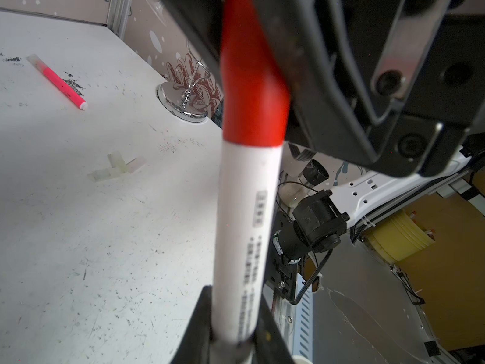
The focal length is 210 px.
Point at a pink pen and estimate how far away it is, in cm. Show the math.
Location: (61, 85)
Endpoints: (30, 55), (86, 108)
Apparent span = √((86 − 30)² + (108 − 55)²) = 77 px
Physical span ≈ 14.5 cm
Depth = focal length × physical span ÷ apparent span = 210 × 14.5 ÷ 77 = 39.5 cm
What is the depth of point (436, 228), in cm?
63.9
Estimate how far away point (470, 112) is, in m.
0.066
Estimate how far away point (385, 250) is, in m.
0.638
